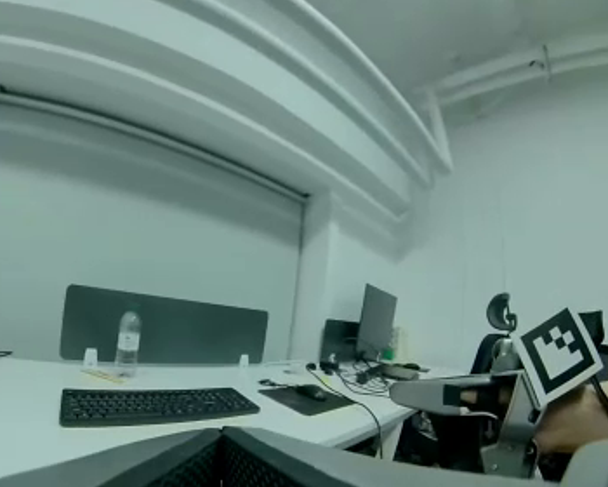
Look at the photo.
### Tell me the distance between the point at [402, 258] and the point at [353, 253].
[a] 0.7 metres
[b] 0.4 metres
a

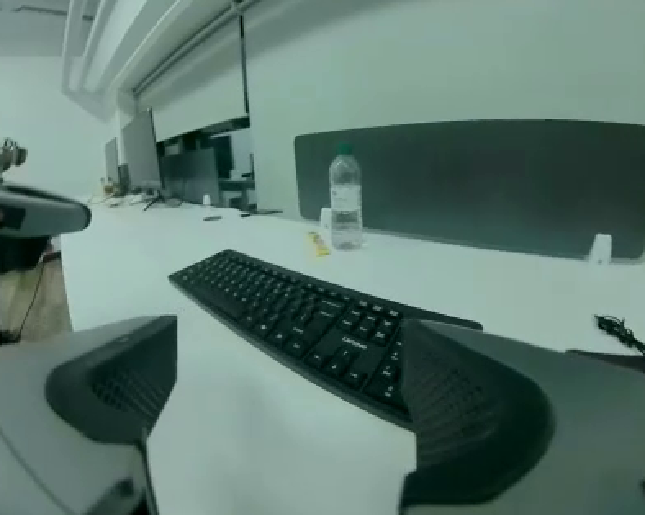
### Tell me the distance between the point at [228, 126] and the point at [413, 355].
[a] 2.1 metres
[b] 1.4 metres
b

